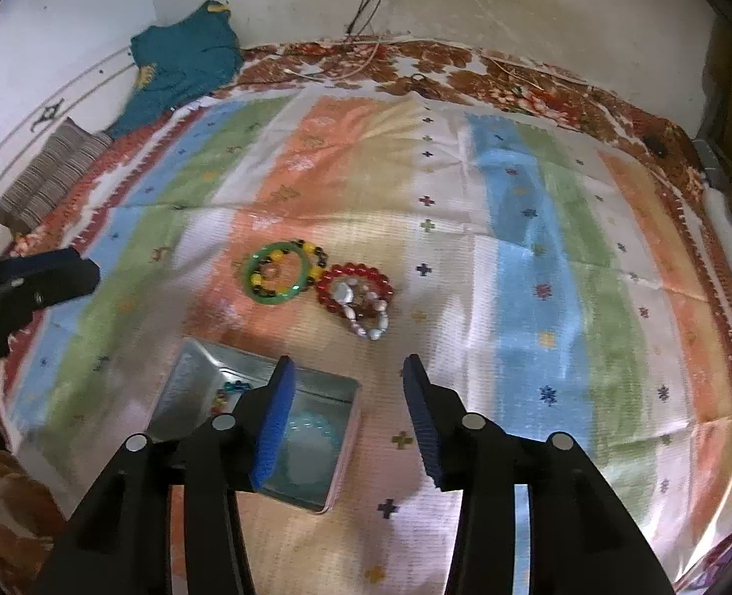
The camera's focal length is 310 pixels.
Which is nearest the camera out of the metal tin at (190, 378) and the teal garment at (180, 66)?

The metal tin.

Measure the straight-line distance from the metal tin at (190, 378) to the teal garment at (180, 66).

~95.8 centimeters.

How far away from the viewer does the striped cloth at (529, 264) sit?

~31.8 centimeters.

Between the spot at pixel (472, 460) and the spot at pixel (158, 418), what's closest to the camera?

The spot at pixel (472, 460).

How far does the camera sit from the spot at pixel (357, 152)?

~43.4 centimeters.

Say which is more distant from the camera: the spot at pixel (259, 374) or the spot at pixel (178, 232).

The spot at pixel (178, 232).

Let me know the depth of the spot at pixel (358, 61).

~65.7 centimeters.

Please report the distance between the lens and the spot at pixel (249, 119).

~51.6 centimeters.

